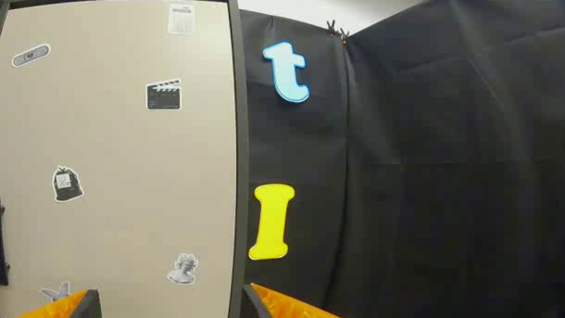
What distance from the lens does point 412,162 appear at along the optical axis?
2.954ft

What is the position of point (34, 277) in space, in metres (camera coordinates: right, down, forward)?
(-0.293, 0.182, 0.249)

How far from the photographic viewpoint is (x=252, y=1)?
1.082m

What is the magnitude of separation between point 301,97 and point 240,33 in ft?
2.367

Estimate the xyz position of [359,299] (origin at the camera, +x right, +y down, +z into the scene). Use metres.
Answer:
(0.343, 0.573, 0.991)

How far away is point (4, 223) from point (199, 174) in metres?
0.267

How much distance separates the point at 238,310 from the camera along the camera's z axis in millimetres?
355

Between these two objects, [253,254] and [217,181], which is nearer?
[217,181]

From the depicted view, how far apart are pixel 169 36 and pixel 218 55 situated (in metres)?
0.070

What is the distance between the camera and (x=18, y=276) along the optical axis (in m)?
0.238

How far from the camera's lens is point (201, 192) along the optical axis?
1.122 ft

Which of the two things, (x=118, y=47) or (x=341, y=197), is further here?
(x=341, y=197)

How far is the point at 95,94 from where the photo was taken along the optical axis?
0.298 m

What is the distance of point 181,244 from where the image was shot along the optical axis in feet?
1.085

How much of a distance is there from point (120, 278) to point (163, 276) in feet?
0.178

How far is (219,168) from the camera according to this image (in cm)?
35.1

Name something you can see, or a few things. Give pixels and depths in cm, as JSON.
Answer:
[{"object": "tall beige cabinet door", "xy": [118, 186], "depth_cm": 30.5}]

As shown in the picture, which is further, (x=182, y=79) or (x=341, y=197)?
(x=341, y=197)
